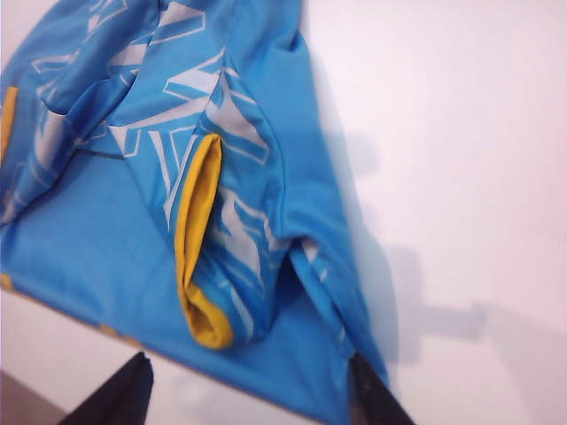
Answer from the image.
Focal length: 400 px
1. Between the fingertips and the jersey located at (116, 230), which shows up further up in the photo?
the jersey located at (116, 230)
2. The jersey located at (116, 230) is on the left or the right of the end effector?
left
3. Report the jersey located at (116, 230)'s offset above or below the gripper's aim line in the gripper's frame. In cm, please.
down 9.9 cm
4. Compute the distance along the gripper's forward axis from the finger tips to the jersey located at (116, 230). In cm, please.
20.1 cm
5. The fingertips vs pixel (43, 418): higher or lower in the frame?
higher
